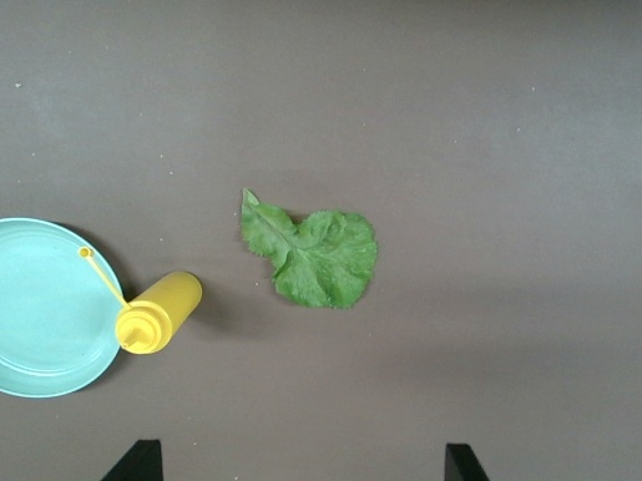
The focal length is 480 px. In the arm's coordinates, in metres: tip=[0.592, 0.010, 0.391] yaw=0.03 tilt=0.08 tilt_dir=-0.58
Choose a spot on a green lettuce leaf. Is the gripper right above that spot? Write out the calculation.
Green lettuce leaf: at (312, 257)
Going straight down, the gripper lands at: (304, 277)
Error right in the image ≈ 0.009 m
Error up in the image ≈ 0.023 m
Image right, in the arm's axes = (cos(yaw), sin(yaw)) = (cos(0.03), sin(0.03)) = (1.000, 0.030)
Image up, in the arm's axes = (-sin(yaw), cos(yaw)) = (-0.030, 1.000)
Move = error right · image right + error up · image up = 0.009 · (1.000, 0.030) + 0.023 · (-0.030, 1.000) = (0.008, 0.023) m
Goal = tip + move = (0.592, 0.010) + (0.008, 0.023) = (0.600, 0.033) m
Length of the move = √(0.008² + 0.023²) = 0.024 m
Lined up (within 0.02 m)? 0.024 ≥ 0.02, so no
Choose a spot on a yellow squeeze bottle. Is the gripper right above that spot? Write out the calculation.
Yellow squeeze bottle: at (161, 310)
Going straight down, the gripper lands at: (304, 277)
Error right in the image ≈ -0.121 m
Error up in the image ≈ -0.004 m
Image right, in the arm's axes = (cos(yaw), sin(yaw)) = (cos(0.03), sin(0.03)) = (1.000, 0.030)
Image up, in the arm's axes = (-sin(yaw), cos(yaw)) = (-0.030, 1.000)
Move = error right · image right + error up · image up = -0.121 · (1.000, 0.030) + (-0.004) · (-0.030, 1.000) = (-0.121, -0.008) m
Goal = tip + move = (0.592, 0.010) + (-0.121, -0.008) = (0.471, 0.002) m
Length of the move = √((-0.121)² + (-0.008)²) = 0.121 m
Lined up (within 0.02 m)? 0.121 ≥ 0.02, so no
